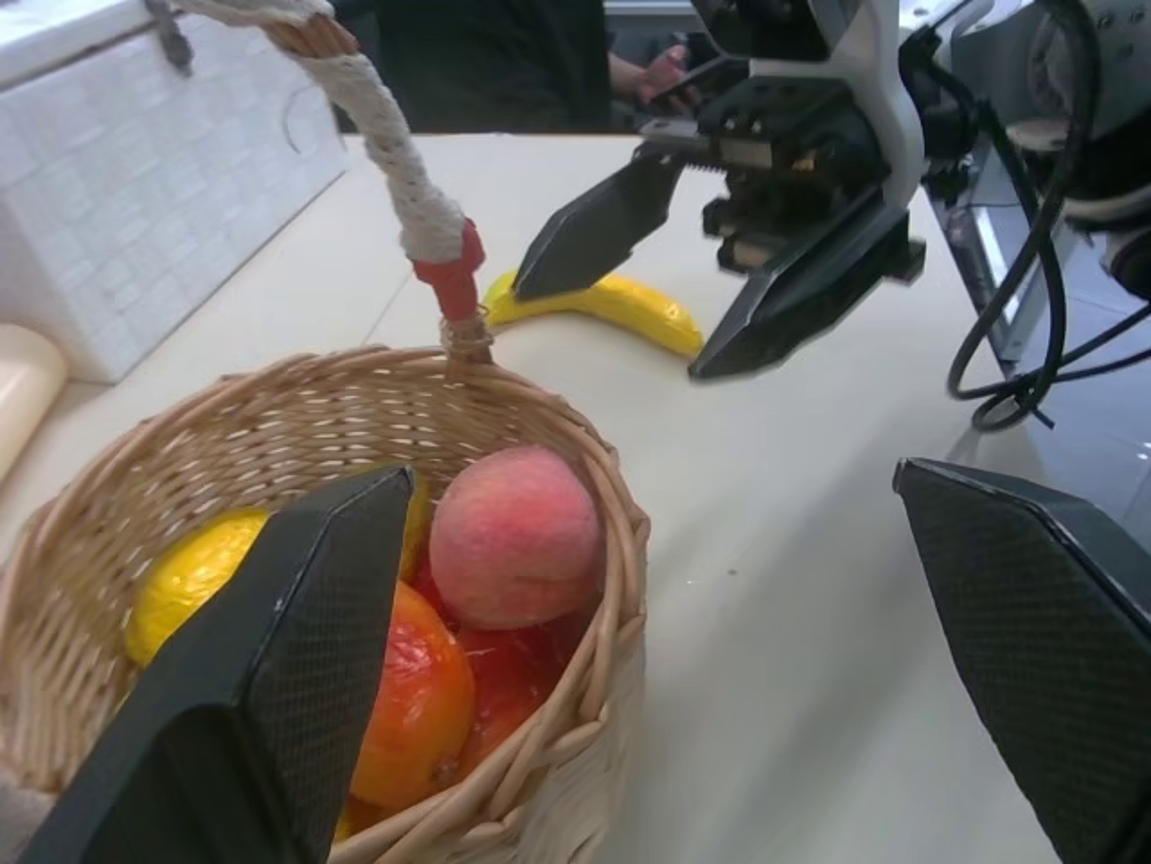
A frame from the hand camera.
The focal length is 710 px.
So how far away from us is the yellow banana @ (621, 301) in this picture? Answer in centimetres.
44.1 centimetres

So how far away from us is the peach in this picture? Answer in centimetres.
21.0 centimetres

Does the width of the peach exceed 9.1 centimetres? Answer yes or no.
no

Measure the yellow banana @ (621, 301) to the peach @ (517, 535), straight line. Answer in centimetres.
26.2 centimetres

